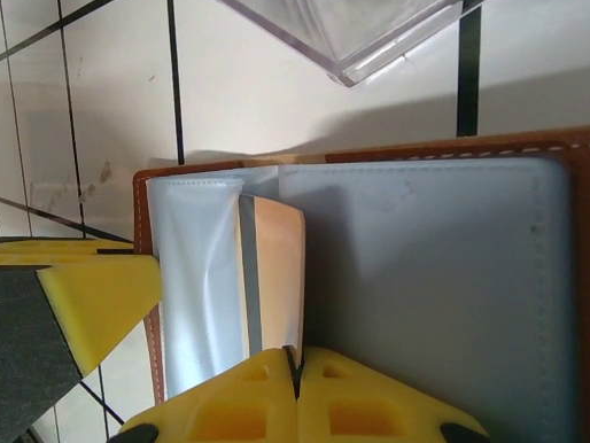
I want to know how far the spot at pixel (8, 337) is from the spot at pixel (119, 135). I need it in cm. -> 8.8
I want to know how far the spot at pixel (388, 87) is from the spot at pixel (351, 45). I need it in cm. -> 1.3
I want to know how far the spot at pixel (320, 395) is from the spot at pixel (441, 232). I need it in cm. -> 3.2
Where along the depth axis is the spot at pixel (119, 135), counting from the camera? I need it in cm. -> 18.4
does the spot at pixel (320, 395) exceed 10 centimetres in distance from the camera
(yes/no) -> No.
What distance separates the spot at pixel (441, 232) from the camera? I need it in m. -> 0.070
